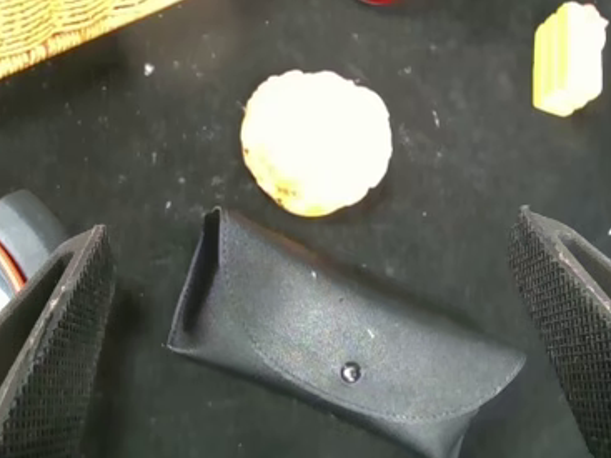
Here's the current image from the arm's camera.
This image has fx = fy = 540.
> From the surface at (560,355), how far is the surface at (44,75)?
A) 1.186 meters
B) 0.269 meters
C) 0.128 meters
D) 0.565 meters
B
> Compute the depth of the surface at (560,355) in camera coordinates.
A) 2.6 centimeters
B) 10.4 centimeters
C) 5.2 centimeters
B
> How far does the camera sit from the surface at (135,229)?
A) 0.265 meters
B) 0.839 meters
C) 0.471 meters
A
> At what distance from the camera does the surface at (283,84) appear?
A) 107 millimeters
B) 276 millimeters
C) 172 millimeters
B
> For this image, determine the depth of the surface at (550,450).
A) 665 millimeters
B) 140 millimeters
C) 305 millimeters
C
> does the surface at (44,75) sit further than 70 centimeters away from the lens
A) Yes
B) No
B
